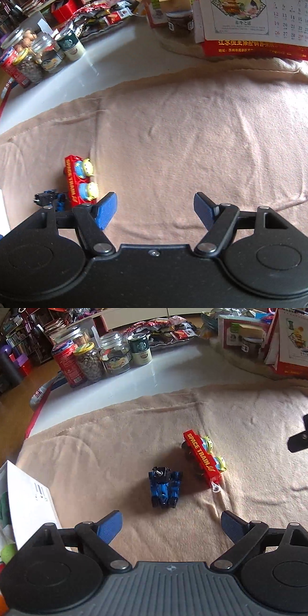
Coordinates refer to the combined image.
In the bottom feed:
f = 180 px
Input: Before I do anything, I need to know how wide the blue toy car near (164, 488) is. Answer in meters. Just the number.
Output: 0.042
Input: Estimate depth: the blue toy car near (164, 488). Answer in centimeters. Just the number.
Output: 23.4
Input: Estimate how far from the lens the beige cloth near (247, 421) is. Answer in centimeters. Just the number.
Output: 30.7
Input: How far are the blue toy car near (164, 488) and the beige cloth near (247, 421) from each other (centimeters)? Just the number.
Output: 20.7
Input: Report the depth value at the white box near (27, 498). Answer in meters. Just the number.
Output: 0.201
